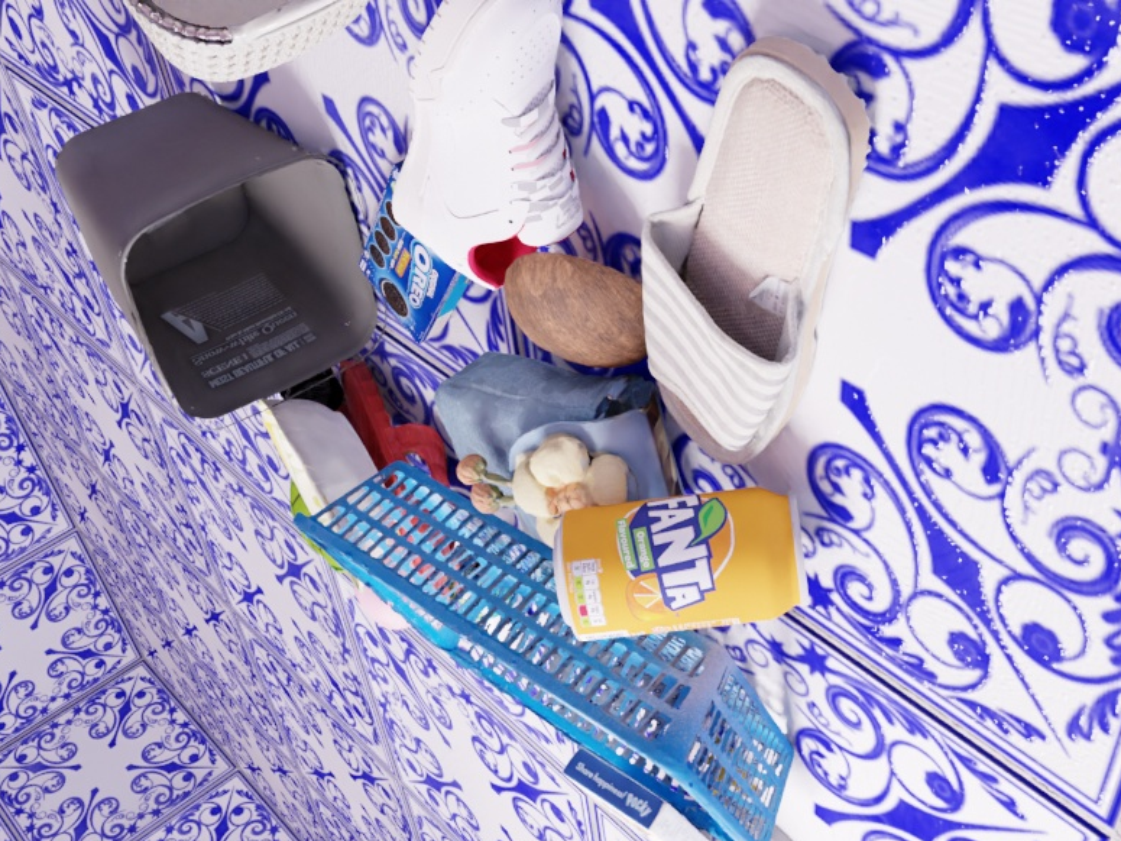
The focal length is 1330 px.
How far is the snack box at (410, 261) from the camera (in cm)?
97.5
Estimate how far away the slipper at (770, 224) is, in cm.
68.7
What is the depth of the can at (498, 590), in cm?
120.7
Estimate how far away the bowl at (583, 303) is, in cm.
80.0
